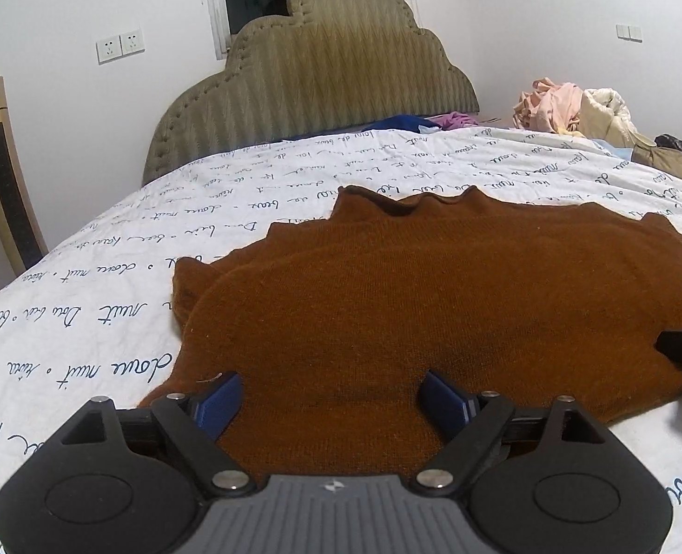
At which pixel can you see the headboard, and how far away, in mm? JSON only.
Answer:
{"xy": [310, 78], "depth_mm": 1247}

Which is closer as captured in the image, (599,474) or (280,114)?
(599,474)

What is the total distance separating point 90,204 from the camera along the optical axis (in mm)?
923

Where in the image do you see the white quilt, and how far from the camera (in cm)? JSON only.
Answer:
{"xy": [105, 282], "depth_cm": 26.5}

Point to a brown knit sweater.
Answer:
(431, 292)

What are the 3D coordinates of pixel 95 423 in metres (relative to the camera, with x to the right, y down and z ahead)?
(-0.068, 0.040, 0.072)

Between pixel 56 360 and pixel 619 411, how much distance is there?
0.328 m

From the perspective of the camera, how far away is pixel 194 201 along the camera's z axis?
17.46 inches

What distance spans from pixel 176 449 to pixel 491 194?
391 mm

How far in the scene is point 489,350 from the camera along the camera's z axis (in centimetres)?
14.9

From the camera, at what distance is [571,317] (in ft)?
0.519

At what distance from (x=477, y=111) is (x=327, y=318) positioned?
235.1cm

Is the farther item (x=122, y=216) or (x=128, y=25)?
(x=128, y=25)

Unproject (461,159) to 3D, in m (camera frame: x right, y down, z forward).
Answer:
(0.196, -0.192, 0.519)

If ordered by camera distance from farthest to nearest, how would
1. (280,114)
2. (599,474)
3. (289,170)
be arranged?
(280,114), (289,170), (599,474)

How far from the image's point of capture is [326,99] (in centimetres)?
133.0

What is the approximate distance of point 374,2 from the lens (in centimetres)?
128.7

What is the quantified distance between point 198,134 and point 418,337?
1.176m

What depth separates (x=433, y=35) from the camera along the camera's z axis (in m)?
1.583

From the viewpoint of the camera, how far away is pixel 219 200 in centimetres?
43.1
